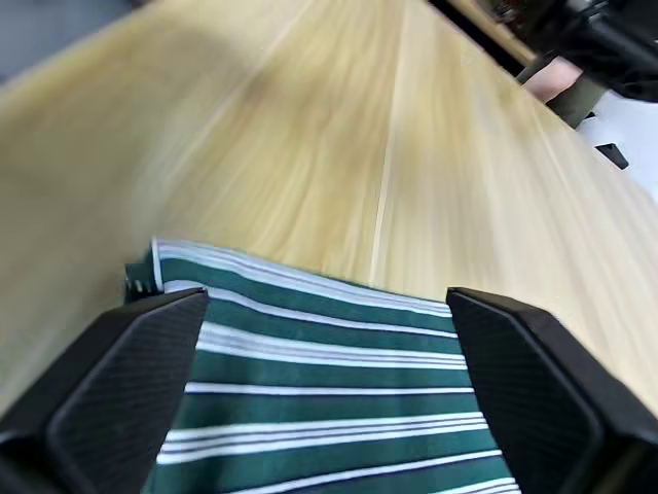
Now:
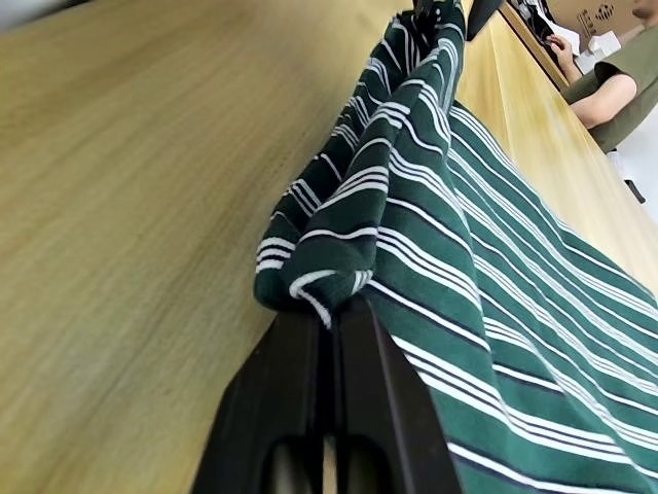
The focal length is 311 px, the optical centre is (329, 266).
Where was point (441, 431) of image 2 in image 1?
on the gripper
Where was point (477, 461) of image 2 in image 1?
out of view
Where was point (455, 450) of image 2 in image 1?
out of view
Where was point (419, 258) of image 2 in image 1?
hidden
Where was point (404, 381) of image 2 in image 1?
on the gripper
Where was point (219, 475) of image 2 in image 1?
on the gripper
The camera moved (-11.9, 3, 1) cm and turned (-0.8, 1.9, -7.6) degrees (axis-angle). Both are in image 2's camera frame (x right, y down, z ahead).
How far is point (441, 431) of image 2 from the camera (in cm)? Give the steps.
Same point in image 1: it moves with the camera, so can't triangulate
Estimated depth ≈ 5.6 cm
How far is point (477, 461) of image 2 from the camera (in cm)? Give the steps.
Same point in image 1: out of view, so can't triangulate
Estimated depth ≈ 9.6 cm
